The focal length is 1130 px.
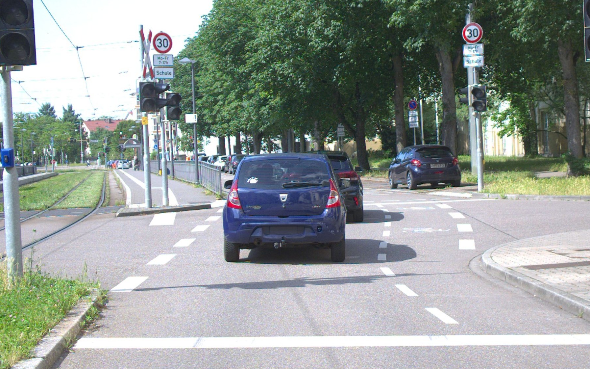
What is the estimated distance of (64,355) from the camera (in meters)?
8.21

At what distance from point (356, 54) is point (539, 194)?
24127 mm

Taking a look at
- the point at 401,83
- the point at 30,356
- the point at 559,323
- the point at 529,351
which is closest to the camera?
the point at 30,356

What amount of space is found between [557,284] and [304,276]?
317 cm

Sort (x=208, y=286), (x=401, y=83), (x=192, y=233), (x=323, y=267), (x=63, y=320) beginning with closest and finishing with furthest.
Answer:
(x=63, y=320) → (x=208, y=286) → (x=323, y=267) → (x=192, y=233) → (x=401, y=83)

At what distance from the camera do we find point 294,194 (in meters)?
15.1

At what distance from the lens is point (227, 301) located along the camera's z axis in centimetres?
1154

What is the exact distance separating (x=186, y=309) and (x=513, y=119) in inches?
2508

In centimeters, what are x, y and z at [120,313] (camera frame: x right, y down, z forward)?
(-164, 120, 1061)

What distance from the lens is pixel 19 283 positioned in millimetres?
11732

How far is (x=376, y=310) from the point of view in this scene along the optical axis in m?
10.8

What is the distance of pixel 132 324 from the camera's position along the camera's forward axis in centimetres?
988

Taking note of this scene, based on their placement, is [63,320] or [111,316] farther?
[111,316]

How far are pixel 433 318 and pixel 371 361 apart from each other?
2303mm

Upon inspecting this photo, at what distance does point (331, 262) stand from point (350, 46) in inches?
1469

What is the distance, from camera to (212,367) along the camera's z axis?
7911mm

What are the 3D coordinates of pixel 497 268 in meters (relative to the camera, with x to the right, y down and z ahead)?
(2.57, 1.06, 14.30)

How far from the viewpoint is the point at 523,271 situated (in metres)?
13.3

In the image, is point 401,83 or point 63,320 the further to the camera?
point 401,83

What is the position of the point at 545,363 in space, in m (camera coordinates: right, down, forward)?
(1.77, 1.26, 7.98)

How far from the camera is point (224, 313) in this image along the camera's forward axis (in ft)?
35.3

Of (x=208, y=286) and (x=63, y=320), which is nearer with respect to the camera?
(x=63, y=320)

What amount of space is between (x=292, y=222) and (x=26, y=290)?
4.42 metres
